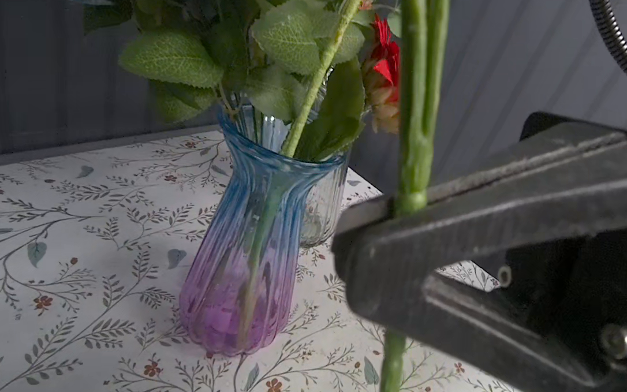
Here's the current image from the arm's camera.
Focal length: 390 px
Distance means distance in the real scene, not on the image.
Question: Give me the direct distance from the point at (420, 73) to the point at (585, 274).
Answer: 6.3 centimetres.

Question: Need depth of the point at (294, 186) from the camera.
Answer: 31.1 centimetres.

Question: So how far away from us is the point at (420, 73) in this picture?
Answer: 7.0 centimetres.

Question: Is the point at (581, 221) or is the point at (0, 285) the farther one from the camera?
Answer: The point at (0, 285).

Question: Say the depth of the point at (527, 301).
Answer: 9.7 centimetres.

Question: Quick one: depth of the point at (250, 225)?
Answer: 33.5 centimetres.

